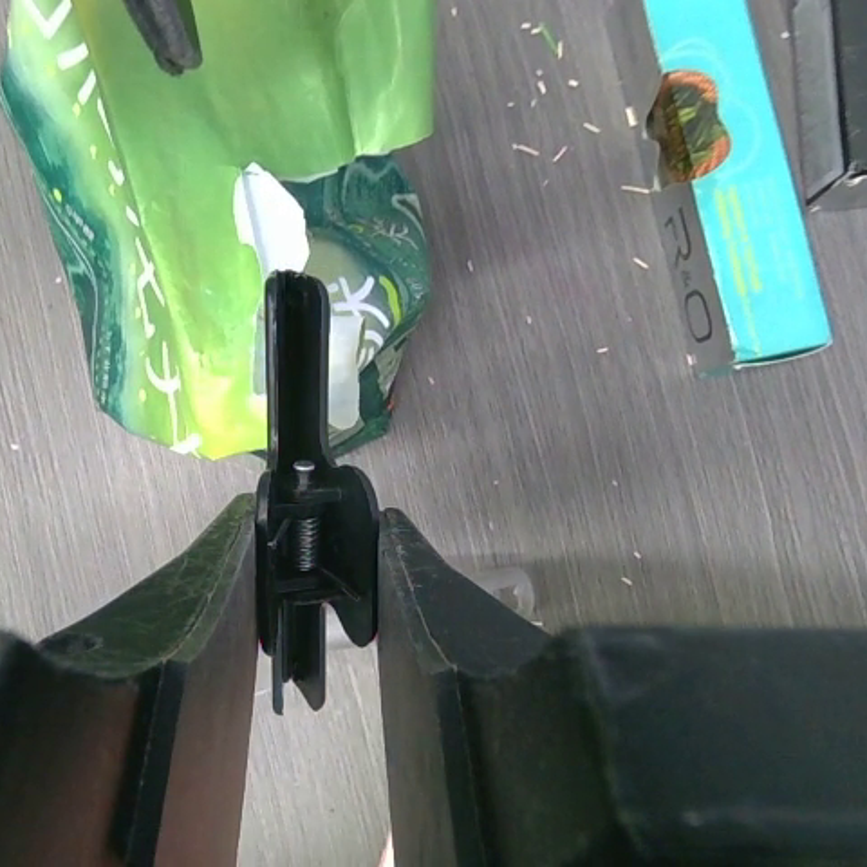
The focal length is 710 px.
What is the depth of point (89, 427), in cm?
38.4
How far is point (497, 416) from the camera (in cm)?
35.7
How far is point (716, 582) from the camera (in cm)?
34.2
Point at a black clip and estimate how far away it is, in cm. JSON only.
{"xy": [302, 524], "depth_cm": 13.6}
